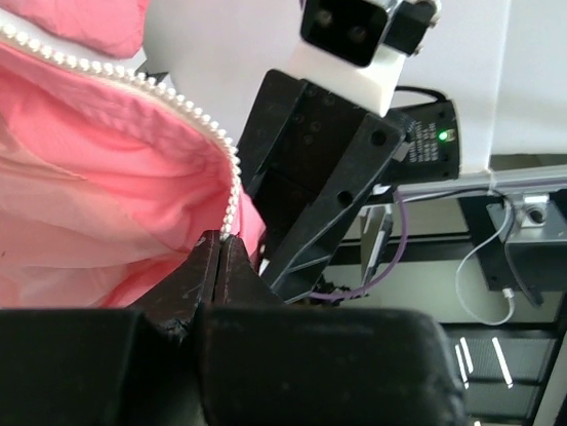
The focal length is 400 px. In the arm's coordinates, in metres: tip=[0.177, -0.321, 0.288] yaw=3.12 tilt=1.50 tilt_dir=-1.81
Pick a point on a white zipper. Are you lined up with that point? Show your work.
White zipper: at (116, 76)
Going straight down, the gripper lands at: (45, 261)
Gap right in the picture ≈ -0.045 m (as if seen from straight overhead; perspective puts the point's pixel right of the landing spot)
Gap up in the picture ≈ 0.047 m
Picture right, in the arm's axes = (cos(yaw), sin(yaw)) = (cos(3.12), sin(3.12)) = (-1.000, 0.022)
Picture up, in the arm's axes = (-sin(yaw), cos(yaw)) = (-0.022, -1.000)
Move = gap right · picture right + gap up · picture up = -0.045 · (-1.000, 0.022) + 0.047 · (-0.022, -1.000) = (0.044, -0.048) m
New position = tip + move = (0.177, -0.321) + (0.044, -0.048) = (0.221, -0.369) m
Length of the move = √(0.044² + (-0.048)²) = 0.065 m
Lined up (within 0.02 m)? 0.065 ≥ 0.02, so no
